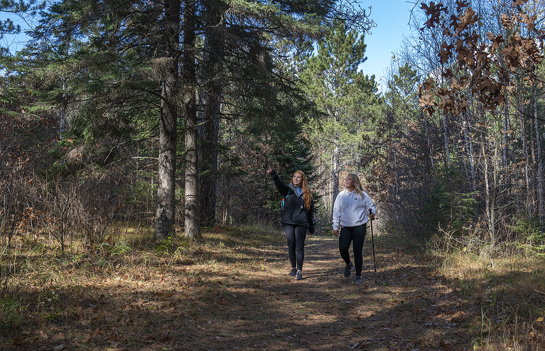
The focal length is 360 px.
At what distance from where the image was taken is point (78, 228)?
6.61 metres

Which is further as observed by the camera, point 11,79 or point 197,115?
point 197,115

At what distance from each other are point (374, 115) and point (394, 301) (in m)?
24.2

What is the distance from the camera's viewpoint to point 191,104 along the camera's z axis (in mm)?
9039

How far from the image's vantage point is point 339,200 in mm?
7191

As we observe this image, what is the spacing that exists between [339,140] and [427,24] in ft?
80.0

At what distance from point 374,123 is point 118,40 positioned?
79.3ft

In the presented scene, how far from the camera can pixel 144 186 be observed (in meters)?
9.84

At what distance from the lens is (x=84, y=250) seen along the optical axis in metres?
6.46

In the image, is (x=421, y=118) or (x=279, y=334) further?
(x=421, y=118)

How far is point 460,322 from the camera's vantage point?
4699 millimetres

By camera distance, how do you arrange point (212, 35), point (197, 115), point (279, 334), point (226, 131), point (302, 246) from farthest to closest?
1. point (226, 131)
2. point (197, 115)
3. point (212, 35)
4. point (302, 246)
5. point (279, 334)

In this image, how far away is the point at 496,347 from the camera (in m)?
3.75

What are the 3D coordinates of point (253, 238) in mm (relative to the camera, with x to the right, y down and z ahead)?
(-637, 2133, 12312)

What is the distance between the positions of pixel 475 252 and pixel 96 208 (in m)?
7.99

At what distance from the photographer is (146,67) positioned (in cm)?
704

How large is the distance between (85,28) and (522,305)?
31.3ft

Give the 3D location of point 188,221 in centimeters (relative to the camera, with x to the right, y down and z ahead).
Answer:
(-219, 120, 937)

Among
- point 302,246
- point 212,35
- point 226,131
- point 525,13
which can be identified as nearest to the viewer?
point 525,13

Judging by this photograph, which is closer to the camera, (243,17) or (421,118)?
(243,17)

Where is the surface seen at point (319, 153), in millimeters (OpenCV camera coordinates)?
(4703, -2178, 36438)

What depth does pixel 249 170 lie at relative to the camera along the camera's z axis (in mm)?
17906

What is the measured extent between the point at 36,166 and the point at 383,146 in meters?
17.5
